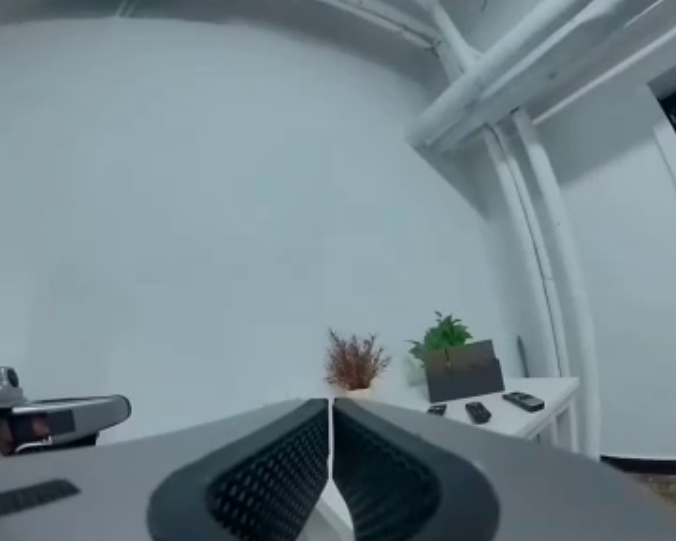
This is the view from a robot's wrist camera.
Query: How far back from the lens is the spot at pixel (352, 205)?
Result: About 122.6 cm.
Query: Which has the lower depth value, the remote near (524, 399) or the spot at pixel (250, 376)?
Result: The remote near (524, 399).
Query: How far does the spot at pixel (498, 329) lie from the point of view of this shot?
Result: Roughly 150.4 cm.
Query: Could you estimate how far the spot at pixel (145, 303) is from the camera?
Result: The camera is 78.1 cm from the spot at pixel (145, 303).
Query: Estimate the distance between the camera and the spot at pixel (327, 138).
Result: The depth is 125.9 cm.
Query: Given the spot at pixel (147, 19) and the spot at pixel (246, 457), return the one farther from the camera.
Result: The spot at pixel (147, 19) sits farther back.
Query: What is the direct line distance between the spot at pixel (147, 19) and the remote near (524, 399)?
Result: Just about 216.6 cm.
